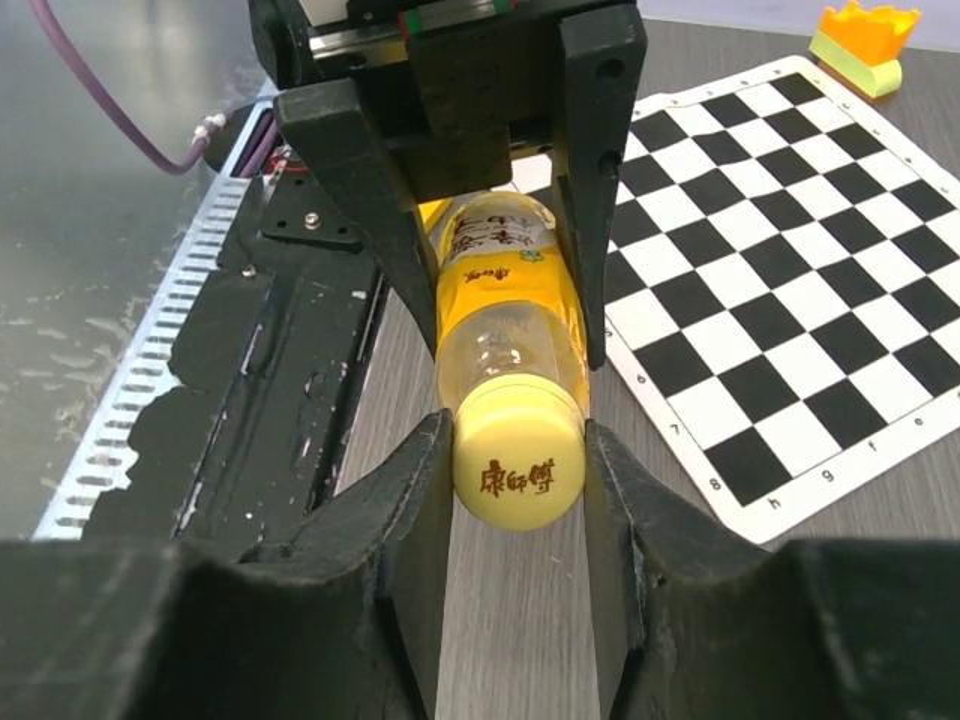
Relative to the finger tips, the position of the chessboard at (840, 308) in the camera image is higher.
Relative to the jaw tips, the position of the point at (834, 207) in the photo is higher.
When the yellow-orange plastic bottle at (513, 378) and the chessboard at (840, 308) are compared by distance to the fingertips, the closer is the yellow-orange plastic bottle.
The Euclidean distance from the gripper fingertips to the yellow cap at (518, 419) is 0.016 meters.
